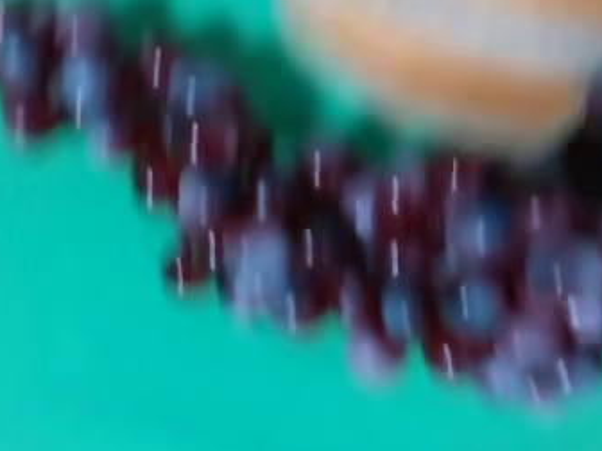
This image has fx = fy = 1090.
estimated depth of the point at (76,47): 323 millimeters
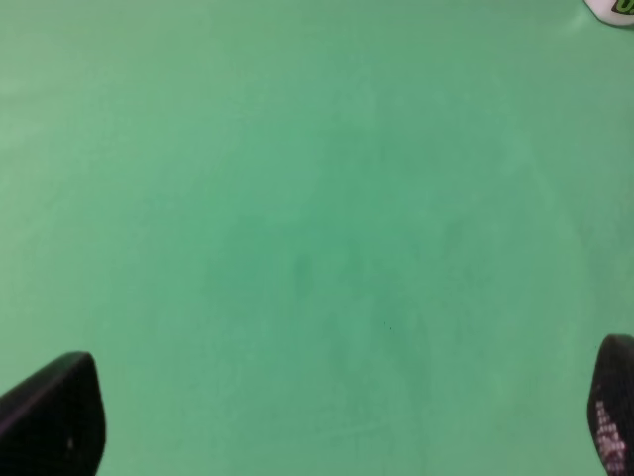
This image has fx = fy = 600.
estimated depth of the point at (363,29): 489 millimeters
